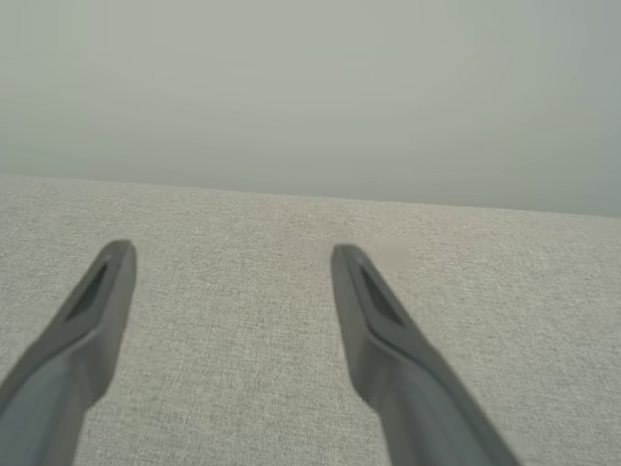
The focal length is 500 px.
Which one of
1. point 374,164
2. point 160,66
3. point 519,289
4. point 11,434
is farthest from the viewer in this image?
point 374,164

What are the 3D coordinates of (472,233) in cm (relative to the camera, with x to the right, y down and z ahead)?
(12.9, 0.0, 43.4)

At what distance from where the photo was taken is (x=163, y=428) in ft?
0.807

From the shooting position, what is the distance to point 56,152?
695 millimetres

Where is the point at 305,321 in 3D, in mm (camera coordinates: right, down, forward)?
(-4, 56, 318)

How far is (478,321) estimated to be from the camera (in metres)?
0.339

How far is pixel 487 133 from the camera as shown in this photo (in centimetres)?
63.6

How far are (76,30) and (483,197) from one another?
22.46 inches

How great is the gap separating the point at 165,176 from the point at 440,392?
2.209 ft

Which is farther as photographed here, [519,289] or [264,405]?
[519,289]

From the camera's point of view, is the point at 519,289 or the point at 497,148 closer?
the point at 519,289

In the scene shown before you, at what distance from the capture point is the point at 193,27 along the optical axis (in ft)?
1.890

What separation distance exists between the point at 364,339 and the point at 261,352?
0.216m

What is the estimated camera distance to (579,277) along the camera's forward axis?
39.5 centimetres

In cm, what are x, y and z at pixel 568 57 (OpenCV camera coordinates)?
(27.6, -19.1, 58.0)

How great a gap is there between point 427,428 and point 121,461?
208 mm

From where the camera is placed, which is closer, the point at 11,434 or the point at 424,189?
the point at 11,434

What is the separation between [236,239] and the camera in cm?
38.9

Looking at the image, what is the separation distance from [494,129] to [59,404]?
0.636 meters

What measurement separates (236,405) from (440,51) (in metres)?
0.473

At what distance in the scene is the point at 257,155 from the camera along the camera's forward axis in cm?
67.1

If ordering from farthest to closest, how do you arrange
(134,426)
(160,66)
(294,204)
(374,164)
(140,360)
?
(374,164)
(160,66)
(294,204)
(140,360)
(134,426)

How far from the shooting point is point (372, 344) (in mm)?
86
